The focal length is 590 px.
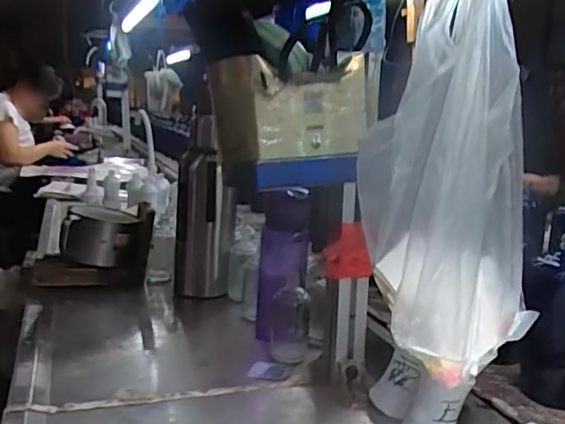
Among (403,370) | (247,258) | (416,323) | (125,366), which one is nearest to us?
(416,323)

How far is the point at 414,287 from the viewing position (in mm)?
424

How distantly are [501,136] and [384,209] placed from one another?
0.110 m

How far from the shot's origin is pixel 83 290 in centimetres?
105.3

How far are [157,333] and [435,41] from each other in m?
0.603

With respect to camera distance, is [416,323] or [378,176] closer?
[416,323]

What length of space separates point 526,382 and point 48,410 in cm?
55.3

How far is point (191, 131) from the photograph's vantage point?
2.569 m

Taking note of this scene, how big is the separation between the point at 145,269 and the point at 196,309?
17.1 cm

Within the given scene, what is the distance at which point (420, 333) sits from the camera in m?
0.410

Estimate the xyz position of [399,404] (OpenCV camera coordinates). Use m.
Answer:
(0.135, 0.222, 0.678)

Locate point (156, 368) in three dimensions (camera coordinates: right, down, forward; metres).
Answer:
(-0.178, 0.221, 0.826)

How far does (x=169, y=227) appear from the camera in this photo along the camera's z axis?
1.124 meters

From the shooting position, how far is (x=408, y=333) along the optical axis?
1.342ft

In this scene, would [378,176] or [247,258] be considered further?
[247,258]

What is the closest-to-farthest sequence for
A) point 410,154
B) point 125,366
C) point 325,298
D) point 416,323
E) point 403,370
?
1. point 416,323
2. point 410,154
3. point 403,370
4. point 125,366
5. point 325,298

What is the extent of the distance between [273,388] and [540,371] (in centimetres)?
32.1

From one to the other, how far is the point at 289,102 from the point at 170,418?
37.2cm

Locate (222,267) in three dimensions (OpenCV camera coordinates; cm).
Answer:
(-11.0, 10.0, 107.0)

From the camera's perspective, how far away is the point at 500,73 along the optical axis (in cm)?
47.2

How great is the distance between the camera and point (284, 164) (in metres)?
0.621

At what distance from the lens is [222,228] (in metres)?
1.053

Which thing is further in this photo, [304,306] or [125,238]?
[125,238]
